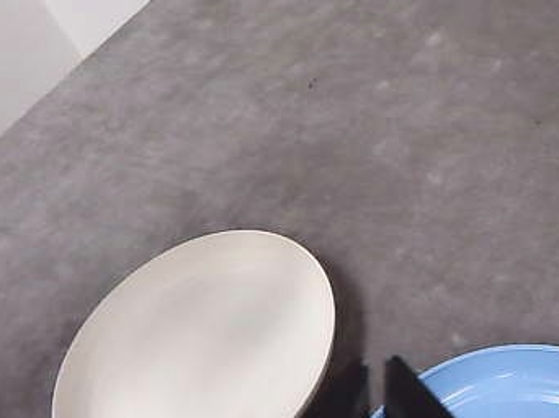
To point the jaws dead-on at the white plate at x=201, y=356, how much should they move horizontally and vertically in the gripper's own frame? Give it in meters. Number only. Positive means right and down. (-0.118, 0.208)
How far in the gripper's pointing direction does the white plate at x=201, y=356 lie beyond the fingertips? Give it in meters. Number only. 0.332
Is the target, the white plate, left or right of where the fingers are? left
